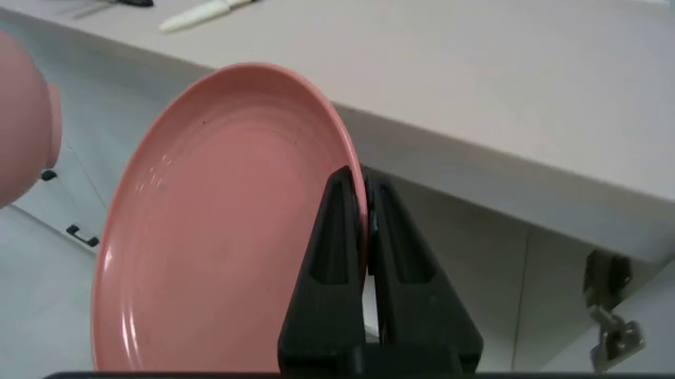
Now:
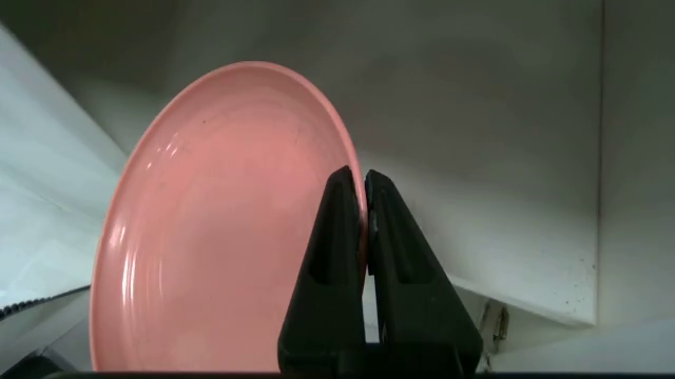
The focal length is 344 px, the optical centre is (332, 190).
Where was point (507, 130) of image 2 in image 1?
[476, 280]
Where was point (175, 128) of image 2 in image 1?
moved
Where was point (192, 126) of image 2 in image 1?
moved
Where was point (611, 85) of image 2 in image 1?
[530, 264]
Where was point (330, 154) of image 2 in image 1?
moved
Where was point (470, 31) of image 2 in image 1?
[461, 217]
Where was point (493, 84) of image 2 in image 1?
[470, 252]
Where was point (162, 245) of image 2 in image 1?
hidden
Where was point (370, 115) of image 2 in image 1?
hidden
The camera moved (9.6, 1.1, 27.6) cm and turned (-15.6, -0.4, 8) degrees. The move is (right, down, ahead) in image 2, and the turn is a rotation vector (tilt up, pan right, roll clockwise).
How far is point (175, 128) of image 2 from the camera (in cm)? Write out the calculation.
Same point in image 1: it moved, so can't triangulate
Depth ≈ 18.1 cm
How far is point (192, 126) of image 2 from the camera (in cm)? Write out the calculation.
Same point in image 1: it moved, so can't triangulate
Depth ≈ 17.8 cm
